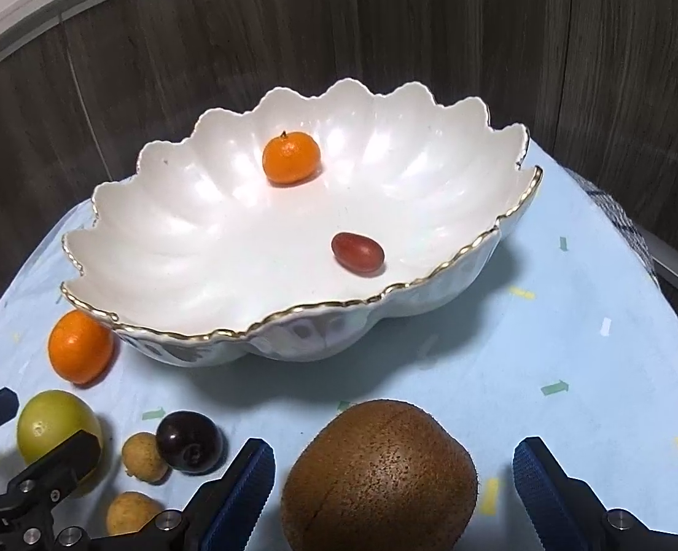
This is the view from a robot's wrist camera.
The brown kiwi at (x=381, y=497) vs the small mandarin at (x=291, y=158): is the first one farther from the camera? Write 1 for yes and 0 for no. 0
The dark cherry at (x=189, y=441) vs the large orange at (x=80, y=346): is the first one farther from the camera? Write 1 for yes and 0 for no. 0
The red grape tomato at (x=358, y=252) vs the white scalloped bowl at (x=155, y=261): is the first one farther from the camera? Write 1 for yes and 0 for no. 0
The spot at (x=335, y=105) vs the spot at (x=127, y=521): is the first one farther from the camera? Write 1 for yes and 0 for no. 1
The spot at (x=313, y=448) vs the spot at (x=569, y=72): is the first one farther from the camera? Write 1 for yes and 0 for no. 0
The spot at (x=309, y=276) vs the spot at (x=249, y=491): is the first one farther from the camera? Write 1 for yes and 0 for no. 1
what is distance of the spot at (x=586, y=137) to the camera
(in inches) 12.1 inches.
